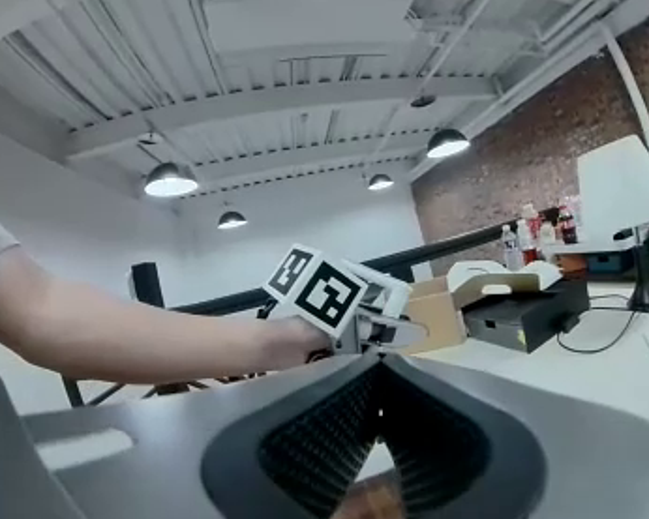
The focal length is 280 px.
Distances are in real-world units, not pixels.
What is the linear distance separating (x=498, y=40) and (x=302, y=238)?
4.835 meters

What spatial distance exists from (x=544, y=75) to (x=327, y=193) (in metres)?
4.557

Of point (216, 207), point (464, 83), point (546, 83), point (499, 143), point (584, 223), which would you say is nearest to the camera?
point (584, 223)

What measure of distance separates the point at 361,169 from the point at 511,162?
334.3 centimetres

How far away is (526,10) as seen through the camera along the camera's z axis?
1.670 meters

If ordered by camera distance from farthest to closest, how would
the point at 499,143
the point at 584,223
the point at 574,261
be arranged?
the point at 499,143, the point at 574,261, the point at 584,223

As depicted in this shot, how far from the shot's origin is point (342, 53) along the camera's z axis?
199.0 centimetres

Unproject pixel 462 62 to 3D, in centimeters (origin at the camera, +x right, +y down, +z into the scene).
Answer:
(165.1, -245.8, 271.1)

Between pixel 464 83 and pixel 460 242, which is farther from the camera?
pixel 464 83

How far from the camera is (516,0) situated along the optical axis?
157.5cm

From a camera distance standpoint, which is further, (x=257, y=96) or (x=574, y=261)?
(x=257, y=96)

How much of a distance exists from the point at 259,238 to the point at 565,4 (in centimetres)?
608.0

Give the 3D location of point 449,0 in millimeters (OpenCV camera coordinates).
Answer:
(1011, -2289, 1704)

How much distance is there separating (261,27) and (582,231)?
2.258 metres

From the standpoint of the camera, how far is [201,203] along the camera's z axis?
18.981 feet

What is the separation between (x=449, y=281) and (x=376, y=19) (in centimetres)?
202.3

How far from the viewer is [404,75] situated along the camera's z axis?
2.953m

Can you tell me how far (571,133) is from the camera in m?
2.245

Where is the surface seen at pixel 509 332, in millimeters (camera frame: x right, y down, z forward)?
(373, 166, 507)

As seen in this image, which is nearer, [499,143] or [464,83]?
[464,83]

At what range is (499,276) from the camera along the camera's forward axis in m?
0.539

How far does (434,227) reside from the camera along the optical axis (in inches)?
244.60

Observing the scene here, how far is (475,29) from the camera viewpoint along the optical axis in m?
1.814
